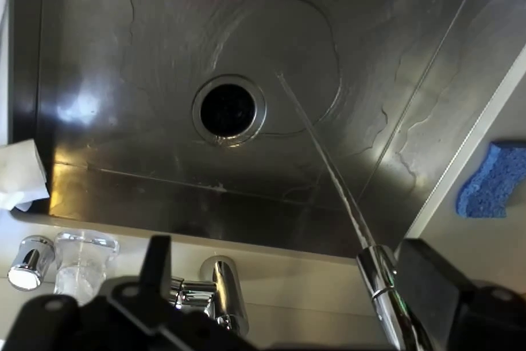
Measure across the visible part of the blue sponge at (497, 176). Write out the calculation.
Real size ~ 11.2 cm
Opposite edges: (473, 218), (520, 140)
Apparent size = sqrt((520 - 473)**2 + (218 - 140)**2) = 91 px
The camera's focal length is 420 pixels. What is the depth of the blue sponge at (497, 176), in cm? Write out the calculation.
Distance from the camera = focal length * real size / apparent size = 420 * 11.2 / 91 = 51.7 cm
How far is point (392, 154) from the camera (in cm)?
72.6
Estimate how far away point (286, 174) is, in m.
0.733
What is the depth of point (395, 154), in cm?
72.8
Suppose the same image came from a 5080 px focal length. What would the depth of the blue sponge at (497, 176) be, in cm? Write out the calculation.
Distance from the camera = focal length * real size / apparent size = 5080 * 11.2 / 91 = 625.2 cm
